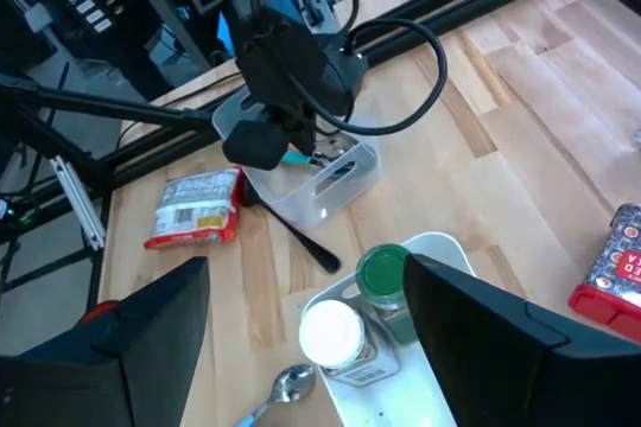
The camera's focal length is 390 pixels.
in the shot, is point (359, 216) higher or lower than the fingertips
higher
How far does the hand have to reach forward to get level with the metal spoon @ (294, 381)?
18.6 centimeters
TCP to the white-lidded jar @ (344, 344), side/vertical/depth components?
3.3 centimeters to the right; 11.7 centimeters down; 11.2 centimeters forward
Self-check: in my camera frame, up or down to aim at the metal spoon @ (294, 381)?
down
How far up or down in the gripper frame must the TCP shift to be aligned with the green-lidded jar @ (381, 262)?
7.4 centimeters down
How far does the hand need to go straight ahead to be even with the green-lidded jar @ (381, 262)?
14.6 centimeters
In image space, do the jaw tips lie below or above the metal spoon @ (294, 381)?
above
